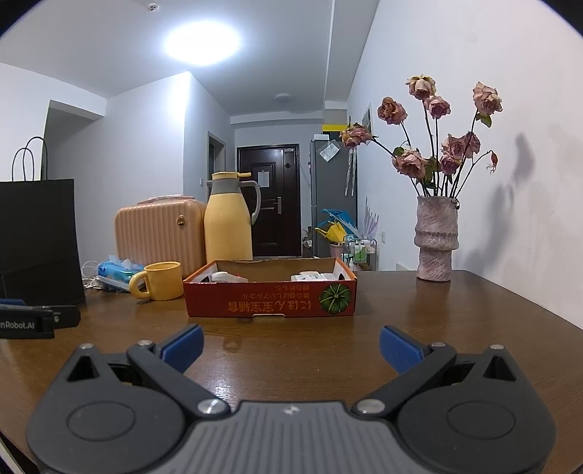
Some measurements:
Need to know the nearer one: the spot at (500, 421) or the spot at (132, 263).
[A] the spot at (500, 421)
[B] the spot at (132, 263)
A
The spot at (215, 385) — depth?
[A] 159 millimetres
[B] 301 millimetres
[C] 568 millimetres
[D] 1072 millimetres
B
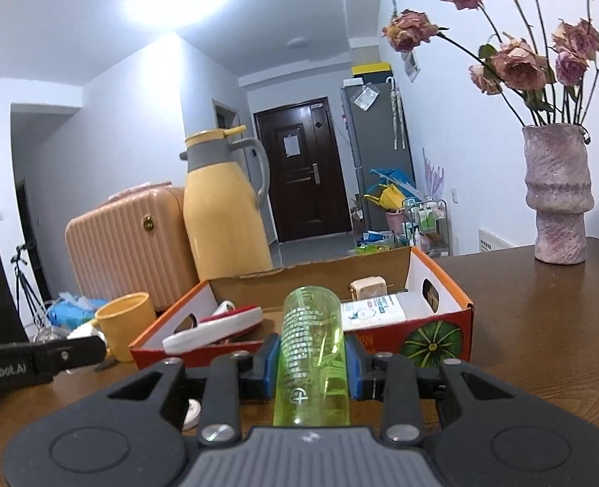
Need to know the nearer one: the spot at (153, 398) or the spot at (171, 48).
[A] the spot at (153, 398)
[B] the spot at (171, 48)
A
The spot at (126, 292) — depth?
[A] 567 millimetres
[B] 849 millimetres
A
